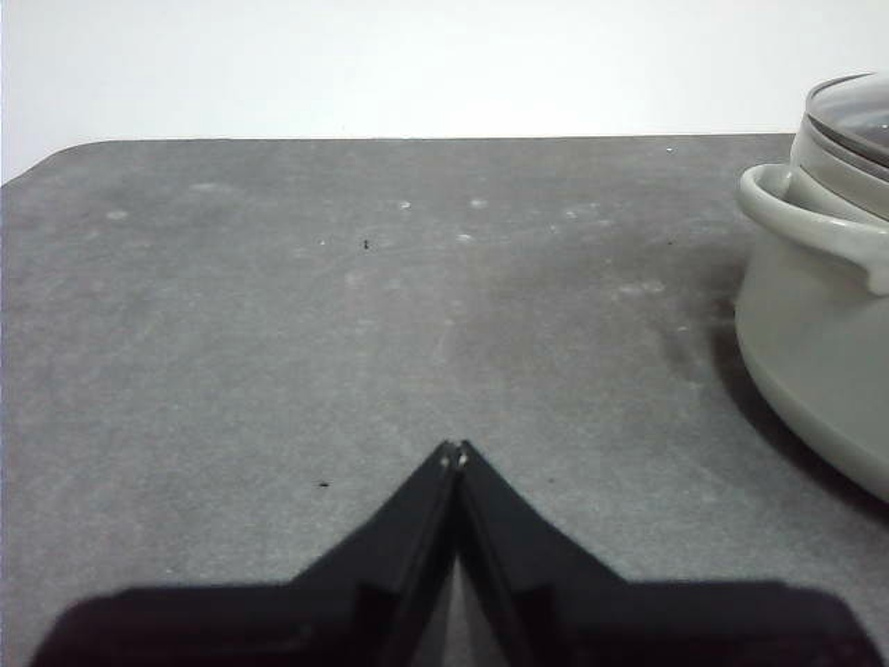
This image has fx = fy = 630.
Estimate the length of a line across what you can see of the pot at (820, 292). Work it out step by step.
Physical size ≈ 17.5 cm
Edges: (811, 89), (811, 449)
Size in the image = 449 − 89 = 360 px
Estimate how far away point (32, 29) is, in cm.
65.7
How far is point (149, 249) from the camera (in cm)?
48.0
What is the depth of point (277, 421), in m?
0.32
